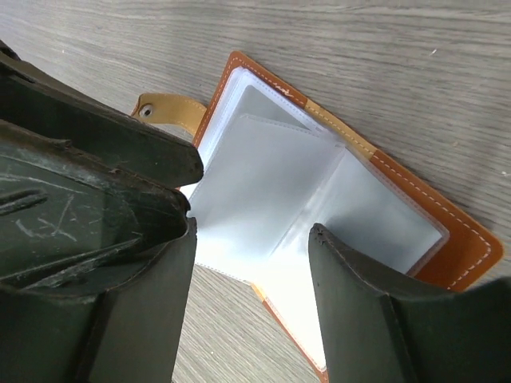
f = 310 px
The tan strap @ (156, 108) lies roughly 9.4 cm from the fingertips.
